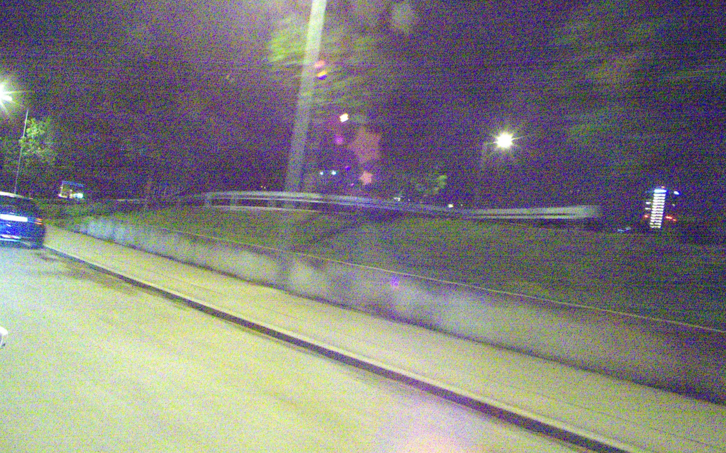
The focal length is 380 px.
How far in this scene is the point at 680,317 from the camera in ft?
17.6

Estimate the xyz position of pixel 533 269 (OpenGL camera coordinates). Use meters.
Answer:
(3.34, -0.81, -7.43)

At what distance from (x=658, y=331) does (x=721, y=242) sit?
4.09 meters

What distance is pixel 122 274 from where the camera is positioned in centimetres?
883

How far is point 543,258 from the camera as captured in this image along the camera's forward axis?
793 centimetres

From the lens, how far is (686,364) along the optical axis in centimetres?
509

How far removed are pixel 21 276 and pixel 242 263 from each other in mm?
4442

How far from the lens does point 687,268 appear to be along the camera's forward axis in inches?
246

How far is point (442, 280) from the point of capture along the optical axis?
7202 mm

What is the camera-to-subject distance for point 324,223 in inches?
471

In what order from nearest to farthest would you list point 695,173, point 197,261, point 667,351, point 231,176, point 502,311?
1. point 667,351
2. point 502,311
3. point 695,173
4. point 197,261
5. point 231,176

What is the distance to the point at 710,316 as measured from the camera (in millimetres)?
5313

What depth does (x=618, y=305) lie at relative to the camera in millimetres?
5813

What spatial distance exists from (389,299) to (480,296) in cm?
183

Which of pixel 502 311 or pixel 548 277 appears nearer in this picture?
pixel 502 311

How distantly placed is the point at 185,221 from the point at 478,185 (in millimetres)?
23180

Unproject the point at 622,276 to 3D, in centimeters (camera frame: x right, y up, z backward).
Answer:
(458, -86, -668)

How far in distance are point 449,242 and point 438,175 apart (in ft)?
87.5

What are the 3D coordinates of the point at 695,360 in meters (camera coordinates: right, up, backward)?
(4.48, -1.73, -5.05)

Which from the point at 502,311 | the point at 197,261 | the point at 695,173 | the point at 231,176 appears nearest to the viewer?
the point at 502,311

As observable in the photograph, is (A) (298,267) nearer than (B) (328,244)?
Yes

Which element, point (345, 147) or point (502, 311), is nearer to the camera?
point (502, 311)

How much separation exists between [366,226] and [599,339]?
6.89 metres
